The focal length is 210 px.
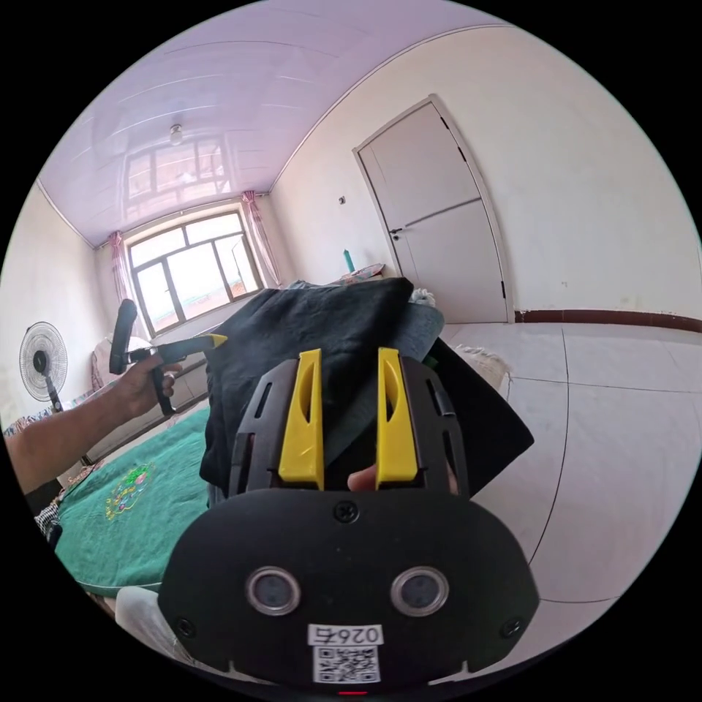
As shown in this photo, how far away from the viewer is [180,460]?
41.7 centimetres

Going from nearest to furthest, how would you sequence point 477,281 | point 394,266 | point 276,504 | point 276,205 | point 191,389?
point 276,504 → point 191,389 → point 477,281 → point 394,266 → point 276,205

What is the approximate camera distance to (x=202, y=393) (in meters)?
1.245

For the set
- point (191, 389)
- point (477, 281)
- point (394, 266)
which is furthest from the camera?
point (394, 266)

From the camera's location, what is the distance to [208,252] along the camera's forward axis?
2756 mm

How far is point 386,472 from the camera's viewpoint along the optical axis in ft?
0.197

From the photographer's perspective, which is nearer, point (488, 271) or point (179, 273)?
point (488, 271)

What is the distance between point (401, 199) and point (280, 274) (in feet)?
8.116

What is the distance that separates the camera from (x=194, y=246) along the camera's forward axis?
8.461 ft

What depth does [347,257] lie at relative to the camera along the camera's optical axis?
2.298 meters

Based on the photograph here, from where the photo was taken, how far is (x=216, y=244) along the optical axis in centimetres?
281.4

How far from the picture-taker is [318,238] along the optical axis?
263.5cm

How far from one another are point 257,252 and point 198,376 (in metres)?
2.778

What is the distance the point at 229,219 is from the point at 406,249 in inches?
126.60

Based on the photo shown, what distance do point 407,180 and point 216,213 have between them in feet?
10.764

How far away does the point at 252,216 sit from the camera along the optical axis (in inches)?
111.04

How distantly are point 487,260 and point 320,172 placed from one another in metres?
2.277

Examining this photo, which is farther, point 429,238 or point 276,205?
point 276,205

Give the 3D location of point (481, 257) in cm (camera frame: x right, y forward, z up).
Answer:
(110.6, 145.4, 83.7)

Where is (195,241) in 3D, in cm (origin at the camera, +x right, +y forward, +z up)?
(-264.9, 256.8, 191.6)

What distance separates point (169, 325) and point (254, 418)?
380.1 cm

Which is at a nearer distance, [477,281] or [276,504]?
[276,504]

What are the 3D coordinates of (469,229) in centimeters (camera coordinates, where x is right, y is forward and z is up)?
(98.6, 138.5, 105.4)
